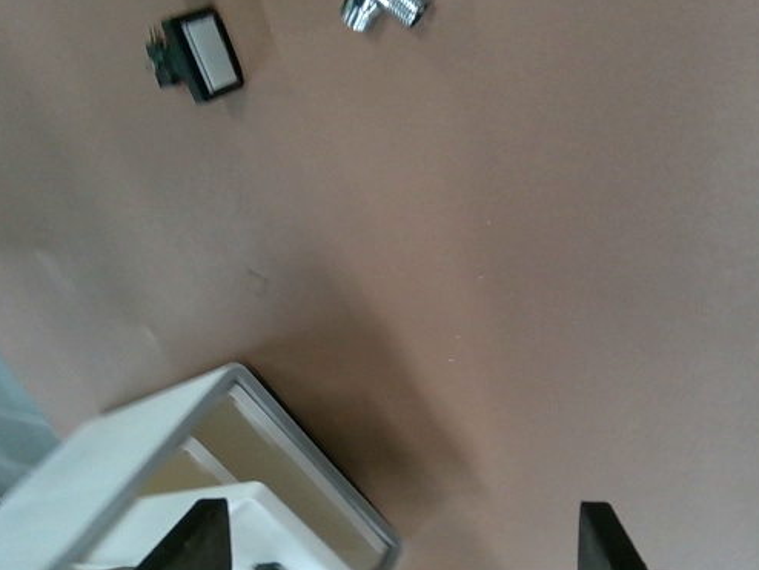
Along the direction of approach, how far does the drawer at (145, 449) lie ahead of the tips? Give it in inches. About 12.5 inches.
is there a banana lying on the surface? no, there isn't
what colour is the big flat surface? brownish pink
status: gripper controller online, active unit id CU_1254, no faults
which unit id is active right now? the active unit id is CU_1254.
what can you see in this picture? a small black part with a pale rectangular face and some pins, a shiny threaded metal piece, a white box-like object with a grey rim, something pale blue at the left edge, and two dark gripper tips, all over a brown surface.
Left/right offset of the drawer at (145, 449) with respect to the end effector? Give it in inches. Left: 9.2 inches.
